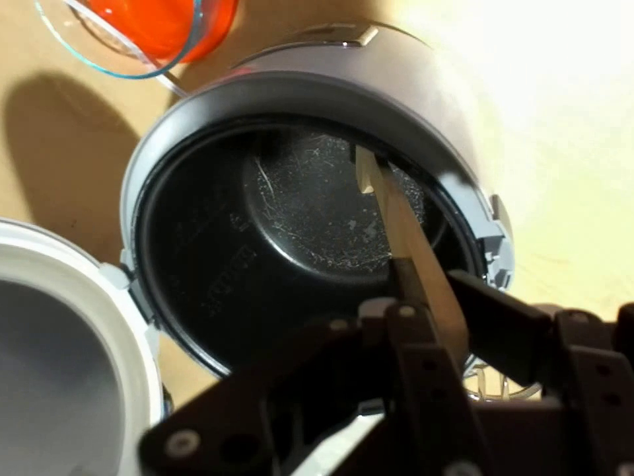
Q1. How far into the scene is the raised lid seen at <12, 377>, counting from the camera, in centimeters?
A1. 29.4

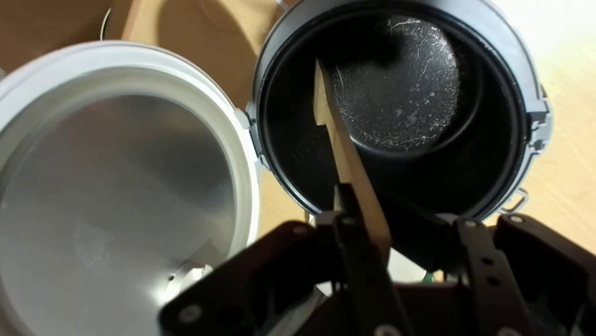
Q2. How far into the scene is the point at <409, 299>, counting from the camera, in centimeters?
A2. 9.0

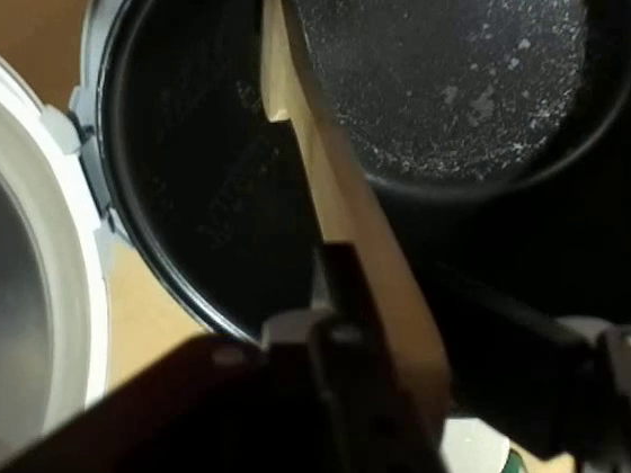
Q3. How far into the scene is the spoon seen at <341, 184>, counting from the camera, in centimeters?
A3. 18.3

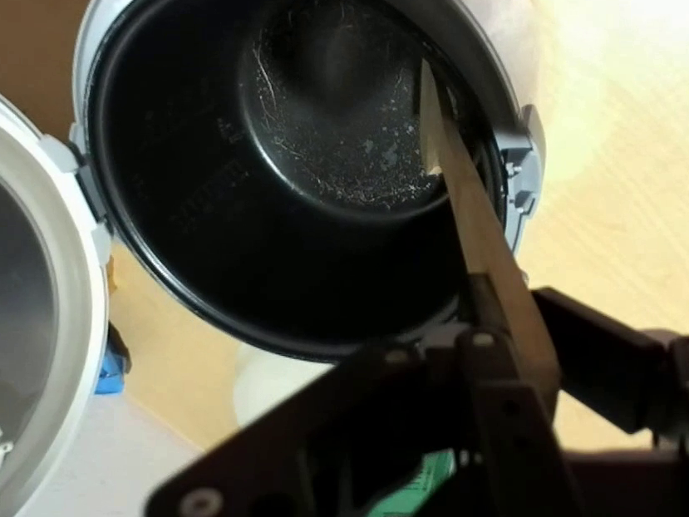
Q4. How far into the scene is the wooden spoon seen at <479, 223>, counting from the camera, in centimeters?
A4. 18.4

